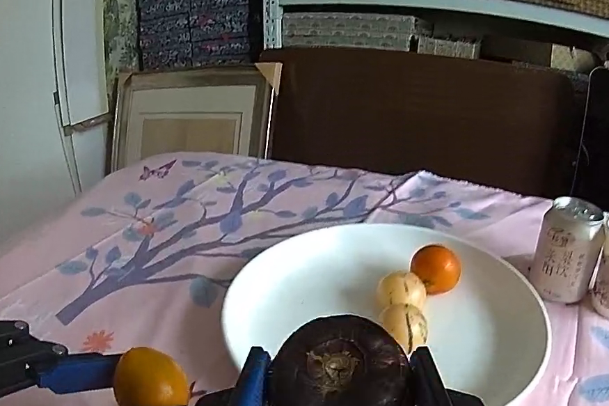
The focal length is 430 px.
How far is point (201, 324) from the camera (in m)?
0.349
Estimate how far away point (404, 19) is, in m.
1.074
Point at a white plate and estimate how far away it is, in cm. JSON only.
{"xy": [491, 327], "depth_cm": 34.3}
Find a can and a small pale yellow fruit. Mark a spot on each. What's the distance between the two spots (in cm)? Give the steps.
Can: at (572, 236), depth ≈ 34.8 cm
Small pale yellow fruit: at (401, 321), depth ≈ 30.8 cm
Gap in the image plane ≈ 17.6 cm
Depth gap = 34.8 − 30.8 = 4.0 cm
Total distance = √(gap in the image plane² + depth gap²) = √(17.6² + 4.0²) = 18.0 cm
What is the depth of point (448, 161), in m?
1.132
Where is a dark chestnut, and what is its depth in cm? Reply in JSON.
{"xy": [339, 386], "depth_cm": 10.7}
